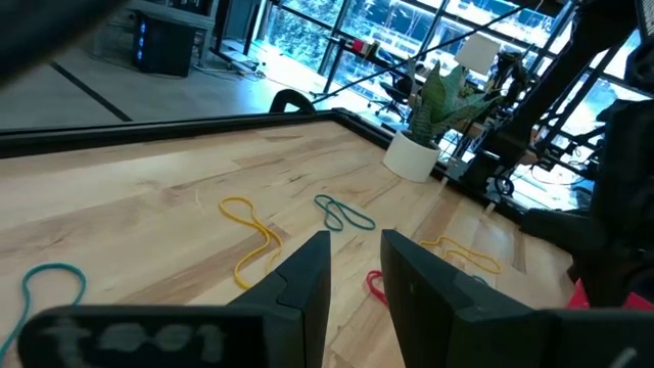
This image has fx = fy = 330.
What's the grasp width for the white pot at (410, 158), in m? 0.096 m.
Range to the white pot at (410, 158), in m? 0.645 m.
